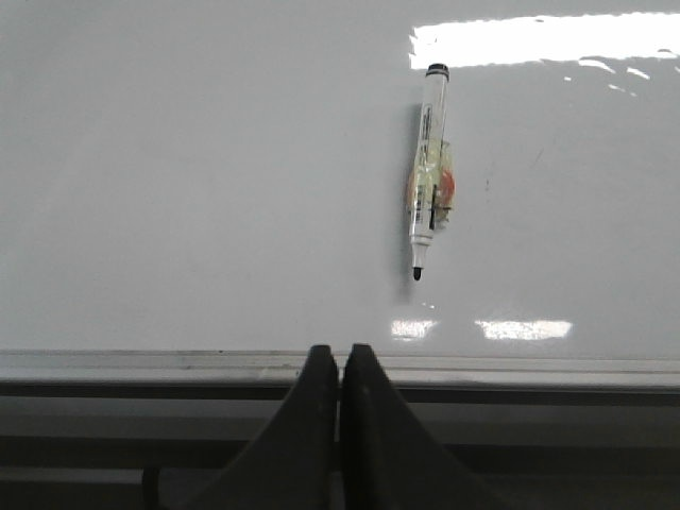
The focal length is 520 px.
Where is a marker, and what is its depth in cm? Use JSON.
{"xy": [426, 175], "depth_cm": 32.3}
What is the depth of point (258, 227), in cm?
34.0
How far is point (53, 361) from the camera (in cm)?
32.0
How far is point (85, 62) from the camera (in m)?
0.376
